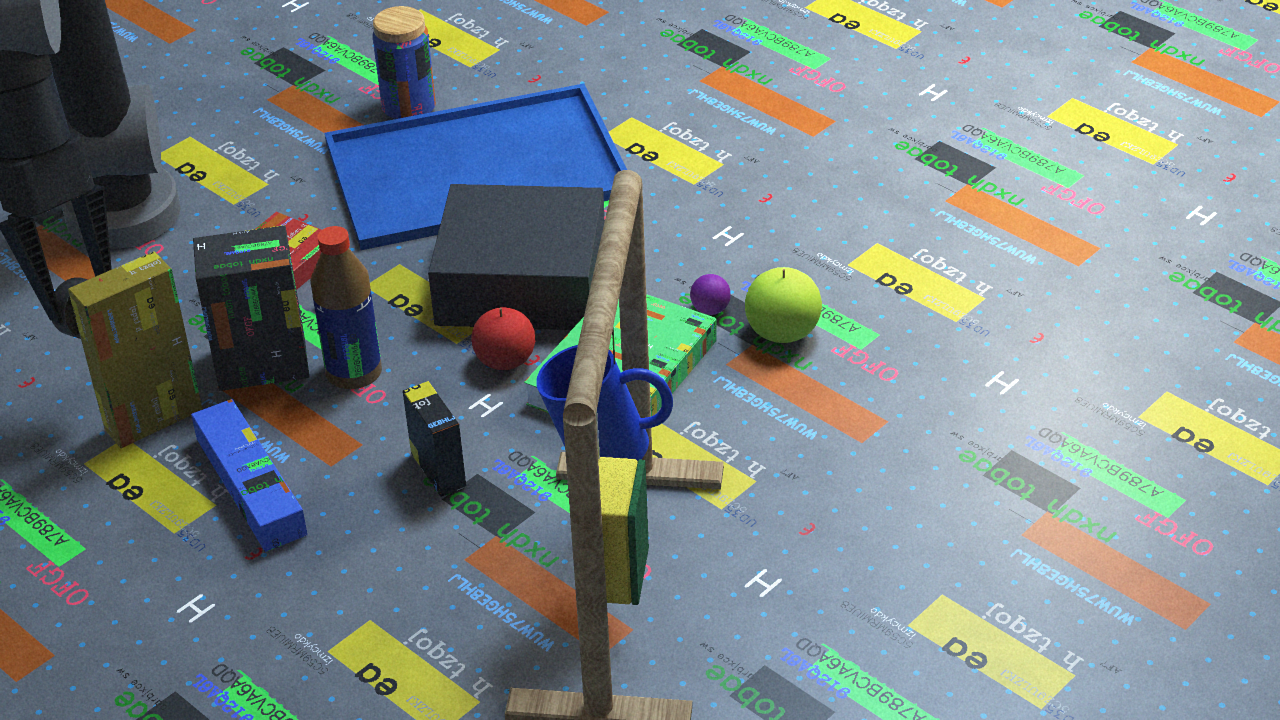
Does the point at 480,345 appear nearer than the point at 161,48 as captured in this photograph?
Yes

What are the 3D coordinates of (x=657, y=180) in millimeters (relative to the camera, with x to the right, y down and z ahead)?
(20, -204, 2485)

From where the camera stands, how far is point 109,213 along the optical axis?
241.1 centimetres

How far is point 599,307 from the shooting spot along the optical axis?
5.721 ft

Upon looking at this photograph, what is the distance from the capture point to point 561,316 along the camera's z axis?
227.8cm

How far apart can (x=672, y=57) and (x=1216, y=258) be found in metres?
0.715

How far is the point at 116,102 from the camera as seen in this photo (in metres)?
2.321

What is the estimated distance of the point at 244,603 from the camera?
2.010 meters

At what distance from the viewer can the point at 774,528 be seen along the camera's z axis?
206.1 cm

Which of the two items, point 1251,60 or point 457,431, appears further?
point 1251,60

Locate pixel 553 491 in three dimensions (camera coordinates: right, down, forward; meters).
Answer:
(-0.083, 0.127, 2.108)

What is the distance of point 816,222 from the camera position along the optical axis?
241.7 cm

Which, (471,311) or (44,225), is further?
(44,225)

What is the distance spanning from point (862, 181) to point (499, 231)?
0.439m

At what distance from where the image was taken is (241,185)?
2502 millimetres

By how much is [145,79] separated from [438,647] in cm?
102.5

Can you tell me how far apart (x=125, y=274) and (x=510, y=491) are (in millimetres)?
422

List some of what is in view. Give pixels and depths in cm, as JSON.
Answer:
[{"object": "jar", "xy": [403, 62], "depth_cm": 252.9}, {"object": "box", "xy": [516, 253], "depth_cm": 227.4}]
